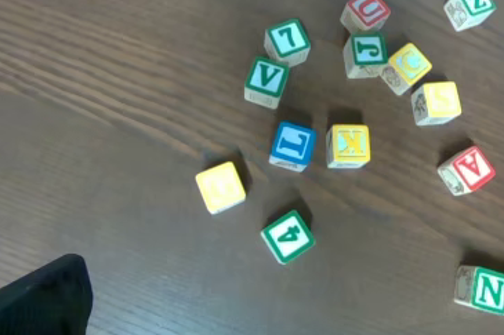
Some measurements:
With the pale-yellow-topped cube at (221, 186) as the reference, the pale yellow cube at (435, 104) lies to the right in the picture.
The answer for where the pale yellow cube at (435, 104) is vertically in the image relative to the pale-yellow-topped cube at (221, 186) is up.
